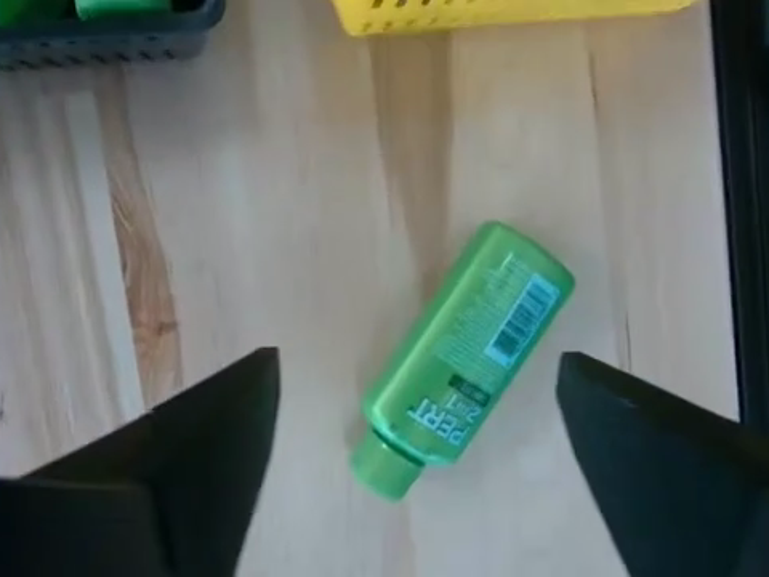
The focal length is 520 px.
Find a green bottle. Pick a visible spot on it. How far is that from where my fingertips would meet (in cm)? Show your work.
Where the fingertips would meet: pixel (421, 385), depth ≈ 11.0 cm
Green bottle: pixel (431, 398), depth ≈ 17.5 cm
Ahead = object depth - fingertip depth = 17.5 - 11.0 = 6.5 cm
Right of the fingertips ≈ 0.9 cm
Down from the fingertips ≈ 1.6 cm
Distance = sqrt(ahead^2 + right^2 + down^2) = sqrt(6.5^2 + 0.9^2 + 1.6^2) = 6.8 cm
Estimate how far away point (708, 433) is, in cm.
6.9
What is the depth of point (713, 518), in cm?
6.6
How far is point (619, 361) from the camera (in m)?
0.212
